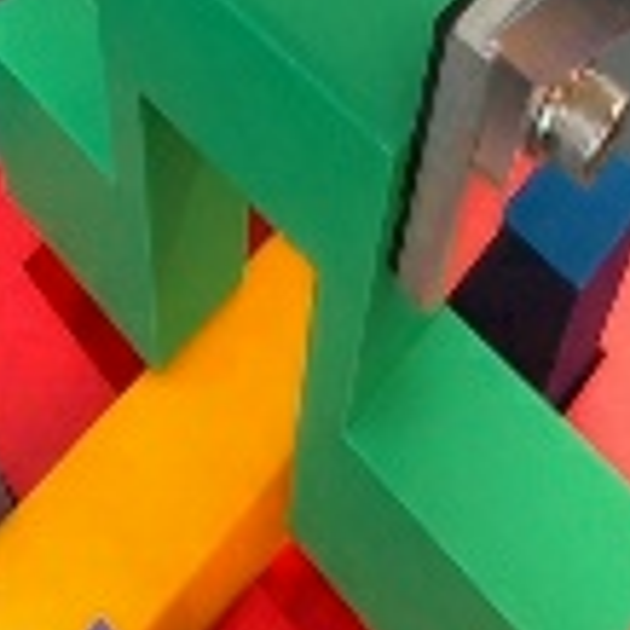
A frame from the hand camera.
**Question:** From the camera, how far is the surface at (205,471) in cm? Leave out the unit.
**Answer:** 20.4

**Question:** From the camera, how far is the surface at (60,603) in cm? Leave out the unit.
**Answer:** 19.1

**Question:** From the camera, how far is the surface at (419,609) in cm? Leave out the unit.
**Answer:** 17.8

